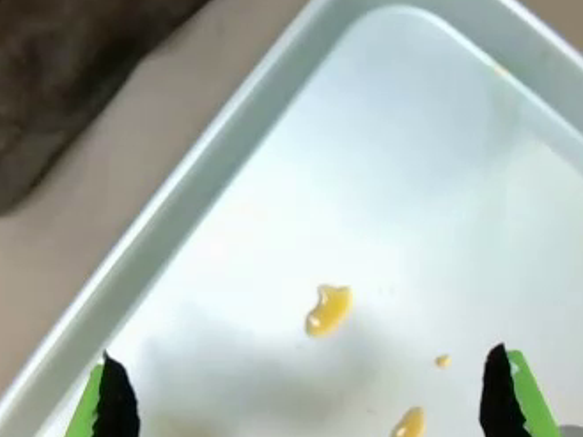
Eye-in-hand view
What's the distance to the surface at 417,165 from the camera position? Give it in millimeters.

261 mm

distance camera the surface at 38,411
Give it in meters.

0.217 m

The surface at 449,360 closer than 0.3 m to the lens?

yes

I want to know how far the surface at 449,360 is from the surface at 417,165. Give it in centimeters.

8.1 cm

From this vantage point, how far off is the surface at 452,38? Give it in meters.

0.269 m

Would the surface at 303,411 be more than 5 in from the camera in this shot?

yes

